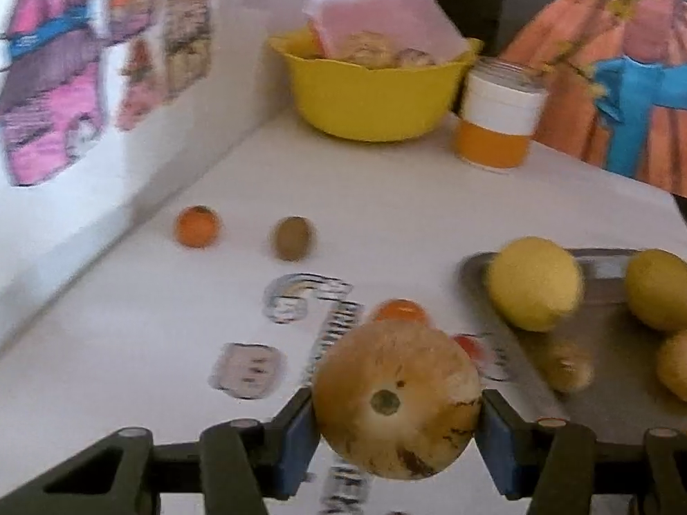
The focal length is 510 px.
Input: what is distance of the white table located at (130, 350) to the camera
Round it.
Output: Roughly 0.24 meters.
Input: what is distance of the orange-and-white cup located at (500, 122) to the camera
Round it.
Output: Roughly 0.48 meters.
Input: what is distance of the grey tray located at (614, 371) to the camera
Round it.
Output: Roughly 0.29 meters.
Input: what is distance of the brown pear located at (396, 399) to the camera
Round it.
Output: Roughly 0.13 meters.
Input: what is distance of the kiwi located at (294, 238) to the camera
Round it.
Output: Roughly 0.32 meters.
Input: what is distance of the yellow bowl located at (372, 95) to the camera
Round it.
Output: Roughly 0.45 meters.
